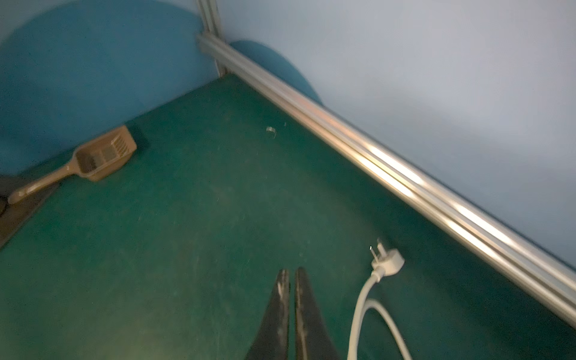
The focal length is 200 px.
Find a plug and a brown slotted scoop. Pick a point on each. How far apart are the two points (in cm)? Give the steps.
Plug: pixel (387, 263), depth ≈ 26.8 cm
Brown slotted scoop: pixel (100, 156), depth ≈ 40.6 cm
Gap in the image plane ≈ 52.8 cm
Depth gap = 40.6 - 26.8 = 13.8 cm
Straight-line distance = sqrt(gap in the image plane^2 + depth gap^2) = sqrt(52.8^2 + 13.8^2) = 54.6 cm
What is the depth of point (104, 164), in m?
0.382
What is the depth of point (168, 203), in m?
0.351
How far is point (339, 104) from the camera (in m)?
0.367
